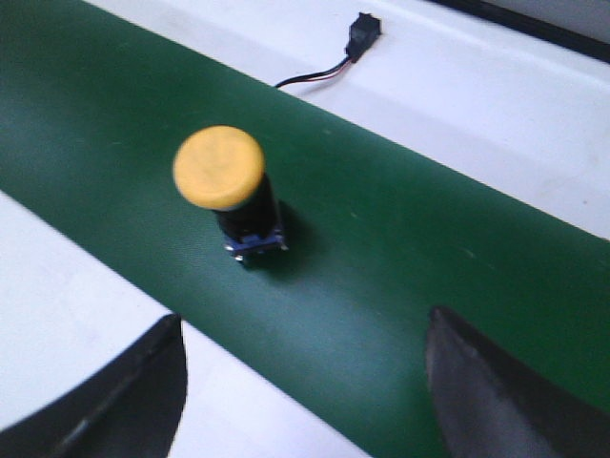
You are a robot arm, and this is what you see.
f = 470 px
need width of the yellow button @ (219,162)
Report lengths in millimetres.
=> It's about 31 mm across.
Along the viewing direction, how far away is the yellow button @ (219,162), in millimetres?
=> It's roughly 163 mm from the lens.
